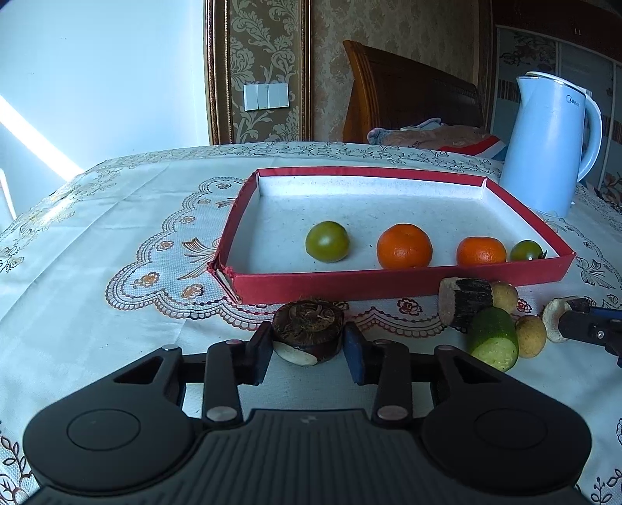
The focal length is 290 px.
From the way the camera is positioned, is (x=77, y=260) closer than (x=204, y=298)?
No

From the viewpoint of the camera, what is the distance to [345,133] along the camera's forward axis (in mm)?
1220

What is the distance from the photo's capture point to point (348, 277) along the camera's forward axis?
0.593ft

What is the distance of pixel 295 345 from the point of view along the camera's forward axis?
0.136m

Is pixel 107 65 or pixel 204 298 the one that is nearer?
pixel 204 298

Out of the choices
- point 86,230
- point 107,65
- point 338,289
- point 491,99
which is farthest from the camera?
point 491,99

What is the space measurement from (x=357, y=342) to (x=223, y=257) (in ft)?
0.390

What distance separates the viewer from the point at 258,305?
197 millimetres

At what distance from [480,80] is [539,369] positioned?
299.4 centimetres

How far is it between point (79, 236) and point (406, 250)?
0.359 metres

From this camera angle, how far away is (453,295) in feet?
0.541

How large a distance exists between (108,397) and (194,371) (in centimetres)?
3.7

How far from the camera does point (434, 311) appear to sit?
0.192 metres

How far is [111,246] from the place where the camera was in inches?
10.10

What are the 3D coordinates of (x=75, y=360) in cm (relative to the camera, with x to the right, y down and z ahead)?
(-15.8, 6.9, 14.1)

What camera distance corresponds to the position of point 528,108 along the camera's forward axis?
0.321m

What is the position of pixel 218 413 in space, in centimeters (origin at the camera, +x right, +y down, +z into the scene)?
(-2.1, 3.7, 6.0)

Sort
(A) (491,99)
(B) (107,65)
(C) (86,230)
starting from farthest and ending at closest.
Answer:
(A) (491,99) → (B) (107,65) → (C) (86,230)

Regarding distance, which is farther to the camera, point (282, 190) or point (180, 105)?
point (180, 105)

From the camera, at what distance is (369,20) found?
1025 millimetres

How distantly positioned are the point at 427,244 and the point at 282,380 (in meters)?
0.144

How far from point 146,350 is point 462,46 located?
2.732m

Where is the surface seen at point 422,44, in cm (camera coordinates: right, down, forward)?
(72.1, -134.4, 135.3)
